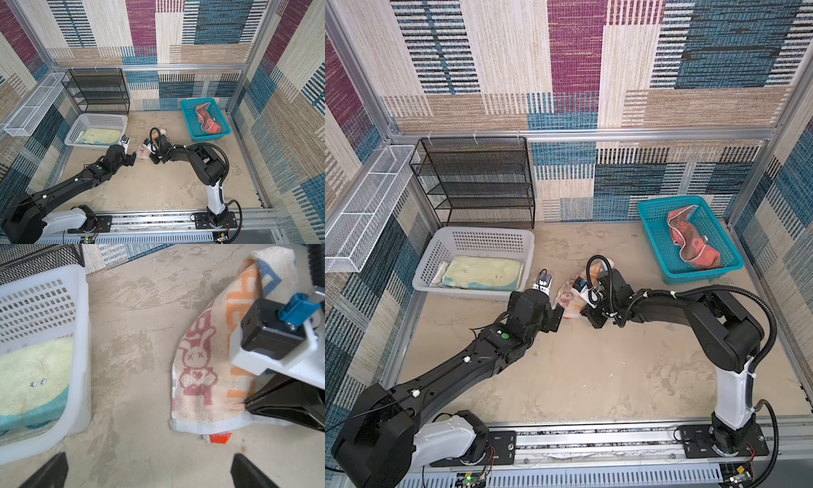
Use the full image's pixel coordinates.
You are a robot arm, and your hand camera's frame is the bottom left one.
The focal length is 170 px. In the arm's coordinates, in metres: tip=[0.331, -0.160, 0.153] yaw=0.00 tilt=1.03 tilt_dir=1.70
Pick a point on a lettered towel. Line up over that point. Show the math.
Lettered towel: at (203, 368)
Spot straight below the gripper: (171, 454)
Offset right in the picture ≈ 0.053 m
Offset up in the picture ≈ 0.092 m
Picture right, in the arm's axes = (cos(yaw), sin(yaw)) = (cos(0.00), sin(0.00)) = (1.000, 0.000)
Picture up, in the arm's axes = (-sin(yaw), cos(yaw)) = (0.000, 1.000)
Move = offset right × picture right + offset up × picture up = 0.053 × (1.000, 0.000) + 0.092 × (0.000, 1.000) = (0.053, 0.092) m
Target = tip + move = (0.331, -0.160) + (0.053, 0.092) = (0.384, -0.068) m
Length of the move = √(0.053² + 0.092²) = 0.106 m
Lined up before the move (within 0.02 m)? 0.106 ≥ 0.02, so no
